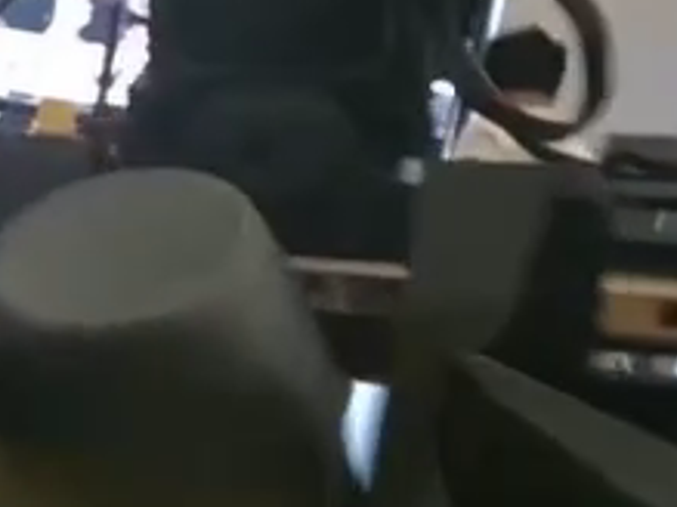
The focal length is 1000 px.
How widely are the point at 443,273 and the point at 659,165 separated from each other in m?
0.043

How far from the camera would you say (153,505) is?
0.340 ft

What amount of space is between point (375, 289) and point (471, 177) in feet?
0.105

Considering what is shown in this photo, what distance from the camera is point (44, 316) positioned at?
100 mm

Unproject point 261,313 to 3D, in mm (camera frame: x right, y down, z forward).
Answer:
(-8, 6, 106)

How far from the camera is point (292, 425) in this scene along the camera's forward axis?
110mm

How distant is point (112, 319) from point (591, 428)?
45mm

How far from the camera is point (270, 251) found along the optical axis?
0.373ft

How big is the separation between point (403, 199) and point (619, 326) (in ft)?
0.138

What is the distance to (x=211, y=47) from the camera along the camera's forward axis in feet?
0.624

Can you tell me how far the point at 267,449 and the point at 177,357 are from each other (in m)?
0.015

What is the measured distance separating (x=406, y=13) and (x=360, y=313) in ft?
0.182

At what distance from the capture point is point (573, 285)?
165mm

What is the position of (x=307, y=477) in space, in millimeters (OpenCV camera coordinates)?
(-4, 25, 113)

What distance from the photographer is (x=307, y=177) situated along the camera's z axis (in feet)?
0.618

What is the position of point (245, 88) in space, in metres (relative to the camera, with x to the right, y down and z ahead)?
(-0.018, -0.032, 0.192)

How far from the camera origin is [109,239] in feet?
0.361

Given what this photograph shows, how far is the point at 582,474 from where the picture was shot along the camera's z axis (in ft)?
0.278
